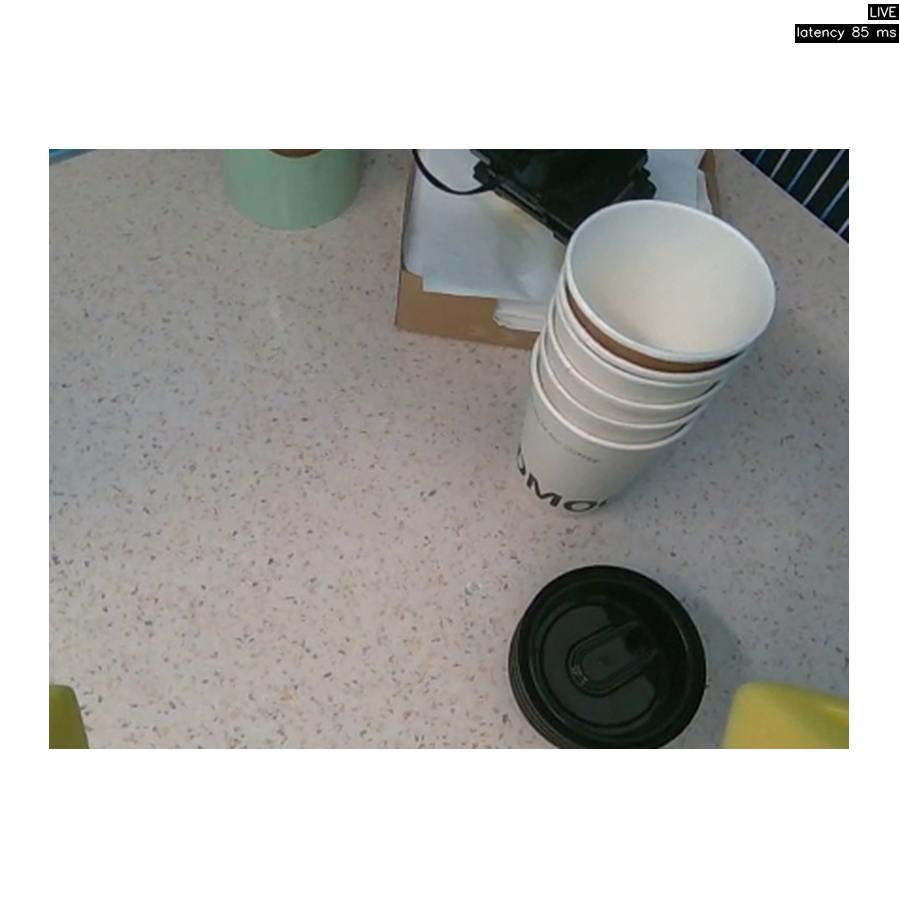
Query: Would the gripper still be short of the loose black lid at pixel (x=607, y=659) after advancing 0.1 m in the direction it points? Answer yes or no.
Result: yes
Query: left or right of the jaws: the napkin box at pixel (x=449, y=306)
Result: right
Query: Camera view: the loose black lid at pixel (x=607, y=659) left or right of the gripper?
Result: right
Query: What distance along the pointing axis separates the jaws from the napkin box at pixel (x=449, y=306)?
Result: around 0.399 m
